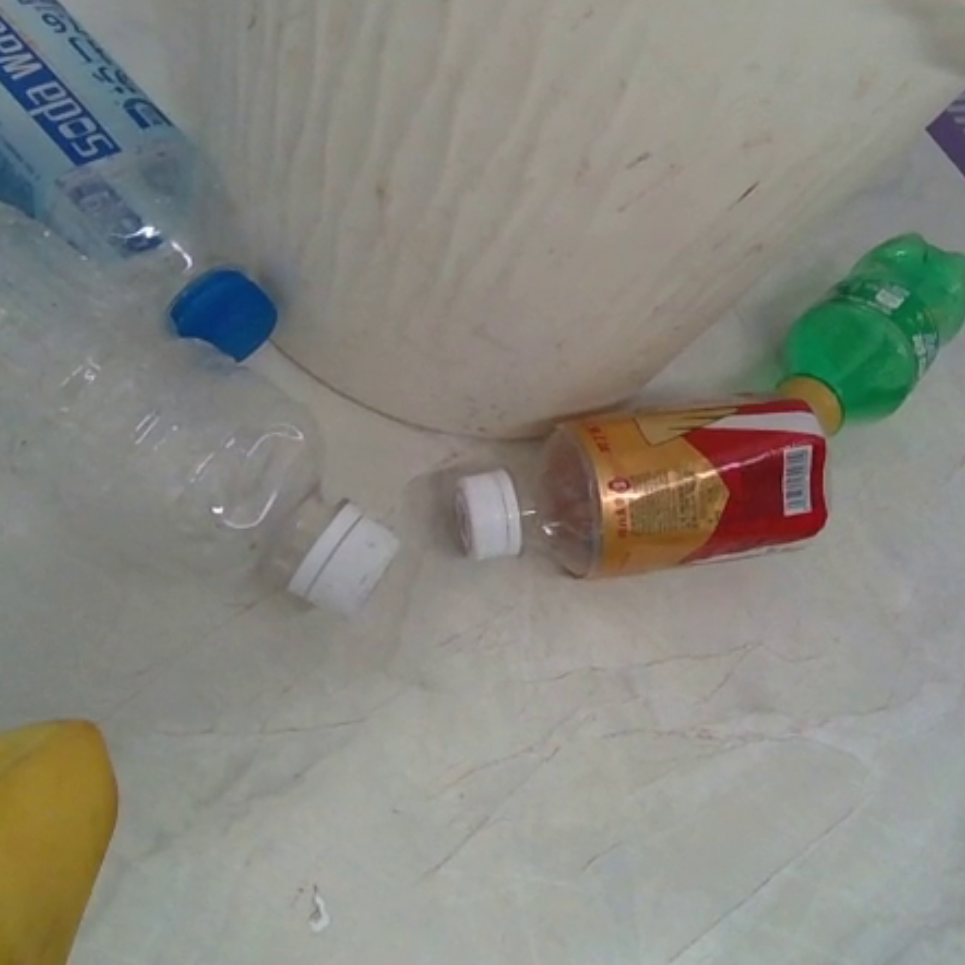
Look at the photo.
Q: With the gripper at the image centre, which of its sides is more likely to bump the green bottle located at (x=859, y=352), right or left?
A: Right
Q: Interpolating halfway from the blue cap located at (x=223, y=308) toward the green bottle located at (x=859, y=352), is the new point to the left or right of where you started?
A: Right
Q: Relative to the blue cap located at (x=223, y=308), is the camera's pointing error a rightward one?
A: Yes
